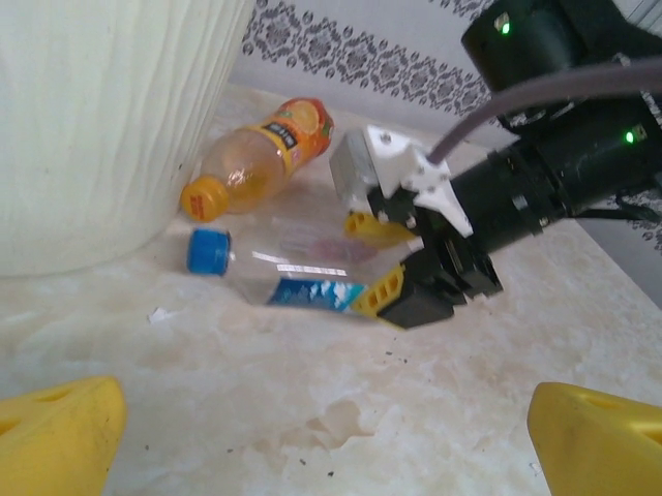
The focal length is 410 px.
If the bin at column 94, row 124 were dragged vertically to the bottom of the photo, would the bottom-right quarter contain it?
no

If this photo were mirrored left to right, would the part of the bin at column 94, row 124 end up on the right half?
yes

